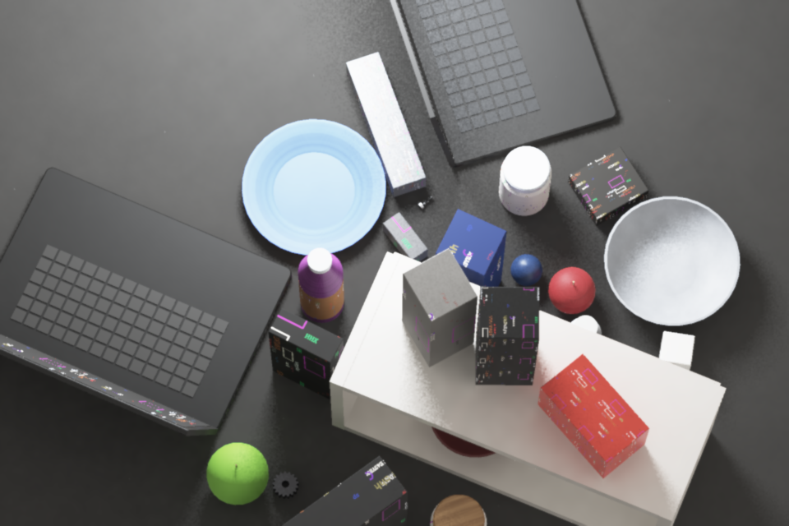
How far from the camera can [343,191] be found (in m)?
4.492

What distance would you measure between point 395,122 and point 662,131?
359 mm

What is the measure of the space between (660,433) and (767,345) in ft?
1.029

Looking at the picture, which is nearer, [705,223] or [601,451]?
[601,451]

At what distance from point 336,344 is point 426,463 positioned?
0.238 metres

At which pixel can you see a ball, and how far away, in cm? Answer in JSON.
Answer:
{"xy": [526, 269], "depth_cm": 442.0}

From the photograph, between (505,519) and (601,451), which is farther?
(505,519)

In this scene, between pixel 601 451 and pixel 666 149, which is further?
pixel 666 149

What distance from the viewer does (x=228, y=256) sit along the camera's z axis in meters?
4.455

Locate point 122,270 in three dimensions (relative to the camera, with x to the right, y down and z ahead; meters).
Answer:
(-0.358, 0.010, 4.448)

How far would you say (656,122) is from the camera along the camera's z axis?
452.7cm

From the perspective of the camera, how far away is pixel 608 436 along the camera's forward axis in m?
4.100

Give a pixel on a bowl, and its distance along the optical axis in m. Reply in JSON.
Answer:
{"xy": [671, 260], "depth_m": 4.463}

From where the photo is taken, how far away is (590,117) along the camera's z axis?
4.516 m

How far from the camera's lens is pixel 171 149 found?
4.513 meters

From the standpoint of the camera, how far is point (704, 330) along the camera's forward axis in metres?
4.438

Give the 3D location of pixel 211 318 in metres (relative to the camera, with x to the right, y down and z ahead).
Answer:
(-0.239, 0.073, 4.428)

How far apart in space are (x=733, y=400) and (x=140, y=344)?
77.6 centimetres

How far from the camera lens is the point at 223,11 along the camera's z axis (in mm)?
4574
